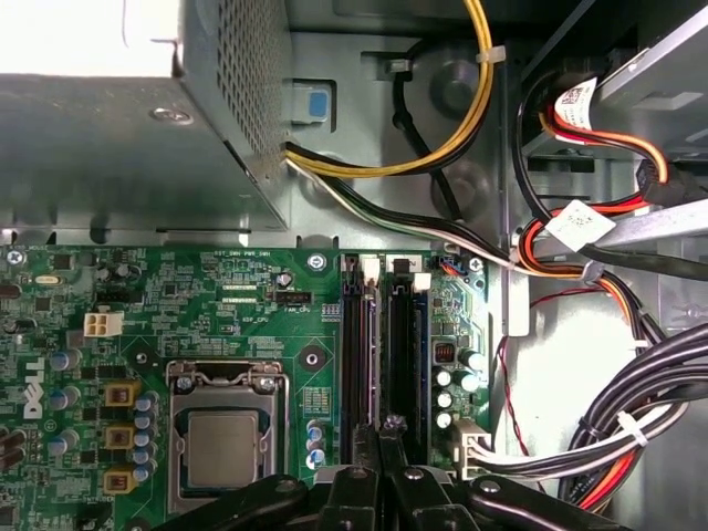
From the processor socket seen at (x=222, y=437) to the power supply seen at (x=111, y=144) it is 14.1 centimeters.
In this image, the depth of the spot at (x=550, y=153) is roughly 20.5 centimeters.
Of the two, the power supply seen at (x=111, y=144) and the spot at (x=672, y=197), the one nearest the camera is the power supply seen at (x=111, y=144).
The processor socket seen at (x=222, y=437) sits 18.7 centimeters from the camera.
